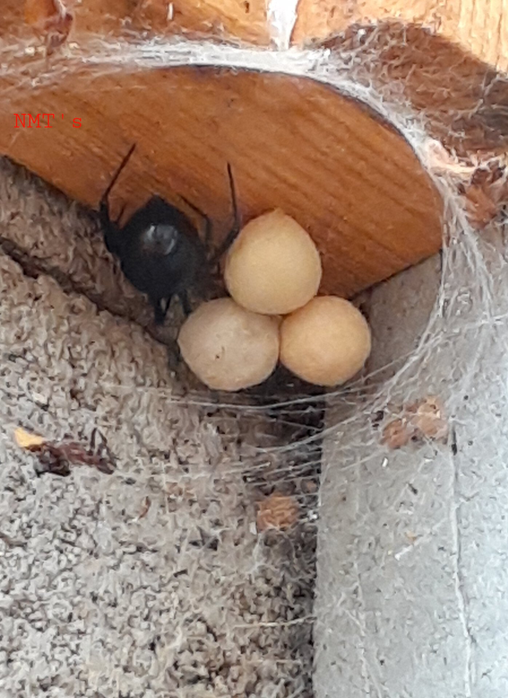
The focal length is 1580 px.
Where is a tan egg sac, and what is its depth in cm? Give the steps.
Pixel: (273, 266)
Edge pixels: (266, 313), (280, 210)
Size in pixels = √((280 - 266)² + (313 - 210)²) = 104 px
True size ≈ 1.1 cm
Depth = focal length × true size / size in pixels = 1580 × 1.1 / 104 = 16.7 cm
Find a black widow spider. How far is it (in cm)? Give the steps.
Pixel: (162, 247)
Edge pixels: (104, 192), (201, 283)
Size in pixels = √((201 - 104)² + (283 - 192)²) = 133 px
True size ≈ 1.4 cm
Depth = focal length × true size / size in pixels = 1580 × 1.4 / 133 = 16.6 cm
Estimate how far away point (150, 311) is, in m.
0.170
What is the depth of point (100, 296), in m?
0.166
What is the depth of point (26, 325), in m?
0.157
